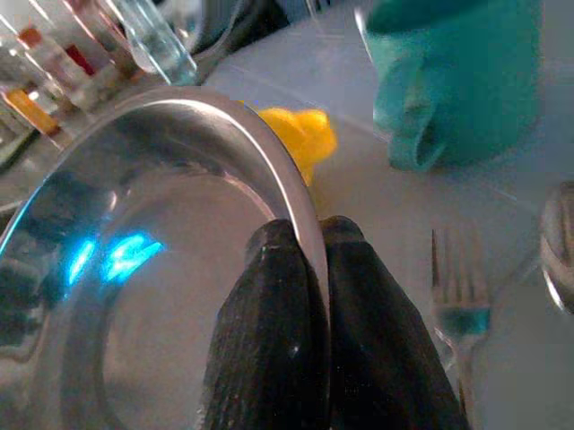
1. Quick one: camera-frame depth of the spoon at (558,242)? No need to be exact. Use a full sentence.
From where the picture was taken, the spoon at (558,242) is about 15 cm away.
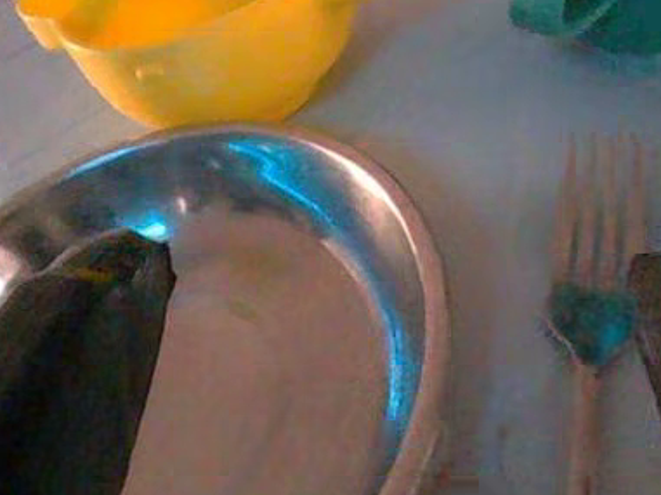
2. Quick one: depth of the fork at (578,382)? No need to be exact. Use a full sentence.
From where the picture was taken, the fork at (578,382) is about 15 cm away.
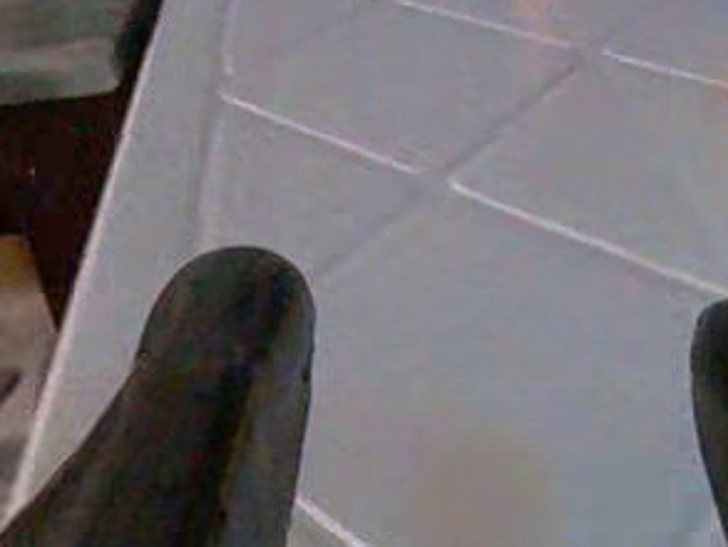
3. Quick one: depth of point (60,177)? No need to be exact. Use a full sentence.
From where the picture was taken, point (60,177) is about 42 cm away.
